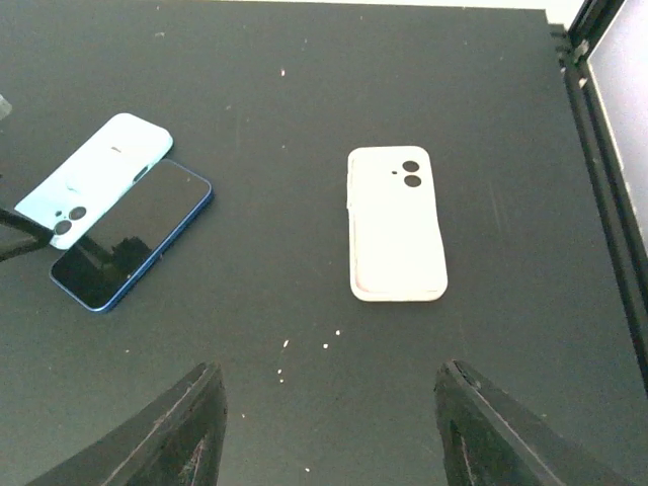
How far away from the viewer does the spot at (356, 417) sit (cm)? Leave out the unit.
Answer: 27.4
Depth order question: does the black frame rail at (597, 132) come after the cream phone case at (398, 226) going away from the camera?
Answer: Yes
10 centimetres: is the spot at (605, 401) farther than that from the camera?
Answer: Yes
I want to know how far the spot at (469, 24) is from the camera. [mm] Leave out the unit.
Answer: 475
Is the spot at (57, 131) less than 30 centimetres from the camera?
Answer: No
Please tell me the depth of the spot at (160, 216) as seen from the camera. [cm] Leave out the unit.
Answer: 35.6
